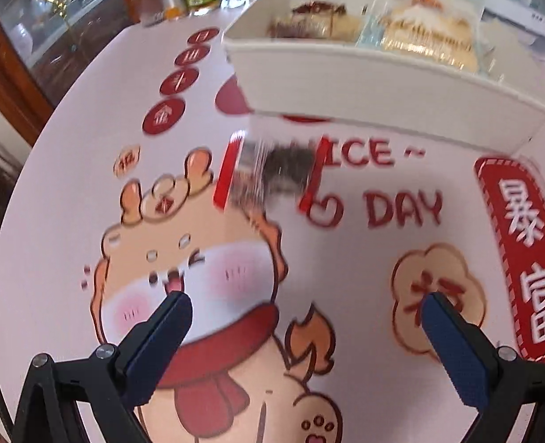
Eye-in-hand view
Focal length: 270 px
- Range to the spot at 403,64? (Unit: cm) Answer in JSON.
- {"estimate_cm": 15.8}
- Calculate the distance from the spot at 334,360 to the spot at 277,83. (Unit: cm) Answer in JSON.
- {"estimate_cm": 21.9}
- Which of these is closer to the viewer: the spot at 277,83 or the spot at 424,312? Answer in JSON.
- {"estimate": "spot at 424,312"}
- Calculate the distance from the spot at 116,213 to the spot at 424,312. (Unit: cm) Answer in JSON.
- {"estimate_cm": 25.8}
